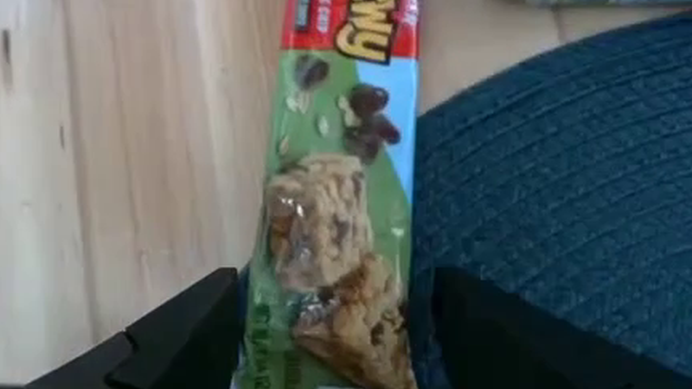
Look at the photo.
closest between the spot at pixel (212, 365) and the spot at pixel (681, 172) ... The spot at pixel (212, 365)
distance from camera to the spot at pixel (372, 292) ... 10.0 cm
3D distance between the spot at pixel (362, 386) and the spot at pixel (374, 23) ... 7.4 cm
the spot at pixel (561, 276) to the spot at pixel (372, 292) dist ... 4.6 cm
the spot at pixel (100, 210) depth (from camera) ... 11.9 cm
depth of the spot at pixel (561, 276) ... 11.8 cm
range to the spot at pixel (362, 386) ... 9.7 cm
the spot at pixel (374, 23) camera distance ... 11.2 cm
